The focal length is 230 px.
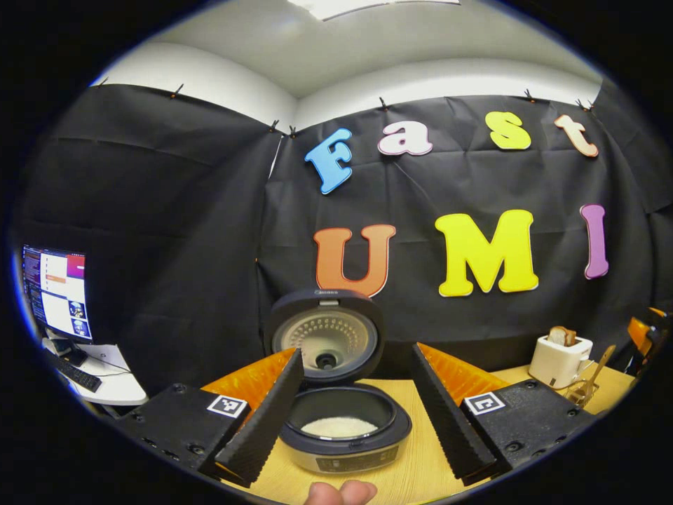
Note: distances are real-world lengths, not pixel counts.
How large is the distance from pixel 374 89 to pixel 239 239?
1.533m

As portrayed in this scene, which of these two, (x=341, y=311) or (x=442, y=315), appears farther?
(x=442, y=315)

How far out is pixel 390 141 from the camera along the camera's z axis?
79.0 cm

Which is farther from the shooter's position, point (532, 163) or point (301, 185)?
point (301, 185)

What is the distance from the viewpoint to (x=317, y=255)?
84.6 centimetres

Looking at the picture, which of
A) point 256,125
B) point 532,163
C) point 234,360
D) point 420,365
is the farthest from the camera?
point 256,125

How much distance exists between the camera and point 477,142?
60.0 cm

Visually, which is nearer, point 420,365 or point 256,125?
point 420,365

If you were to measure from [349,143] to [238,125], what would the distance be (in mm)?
564

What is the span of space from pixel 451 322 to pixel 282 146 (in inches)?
47.01

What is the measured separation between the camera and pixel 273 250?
3.015ft

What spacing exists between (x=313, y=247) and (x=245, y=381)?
783 millimetres

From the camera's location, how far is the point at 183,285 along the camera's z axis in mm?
706

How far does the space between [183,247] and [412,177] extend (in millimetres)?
906

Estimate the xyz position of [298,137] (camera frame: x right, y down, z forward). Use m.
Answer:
(-0.220, -0.700, 1.050)

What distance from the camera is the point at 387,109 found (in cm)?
82.6

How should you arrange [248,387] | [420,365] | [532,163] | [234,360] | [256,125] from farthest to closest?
[256,125]
[234,360]
[532,163]
[420,365]
[248,387]

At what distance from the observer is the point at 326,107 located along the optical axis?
4.598 feet

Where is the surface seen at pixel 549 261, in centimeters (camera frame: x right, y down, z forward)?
(64.5, 3.1, 45.5)

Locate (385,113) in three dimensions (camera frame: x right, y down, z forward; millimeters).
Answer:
(208, -729, 829)

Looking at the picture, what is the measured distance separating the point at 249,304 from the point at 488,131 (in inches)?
48.66

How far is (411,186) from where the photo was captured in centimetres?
72.7

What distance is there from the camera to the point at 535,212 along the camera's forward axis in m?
0.489
